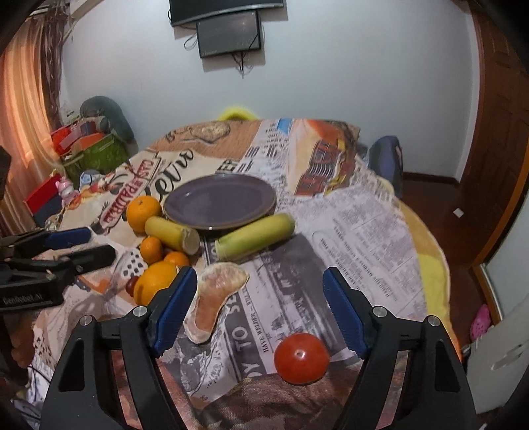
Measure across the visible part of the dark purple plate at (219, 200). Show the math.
Real span ~ 19.0 cm
Edges: (164, 205), (275, 197)
Span in pixels = sqrt((275 - 164)**2 + (205 - 197)**2) = 111 px
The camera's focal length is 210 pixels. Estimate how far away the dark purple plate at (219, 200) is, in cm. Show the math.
Distance = focal length * real span / span in pixels = 210 * 19.0 / 111 = 35.9 cm
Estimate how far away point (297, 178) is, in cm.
40.0
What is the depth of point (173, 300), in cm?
8.0
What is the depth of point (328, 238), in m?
0.273
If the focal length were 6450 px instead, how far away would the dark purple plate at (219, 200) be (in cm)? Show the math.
Distance = focal length * real span / span in pixels = 6450 * 19.0 / 111 = 1104.1 cm
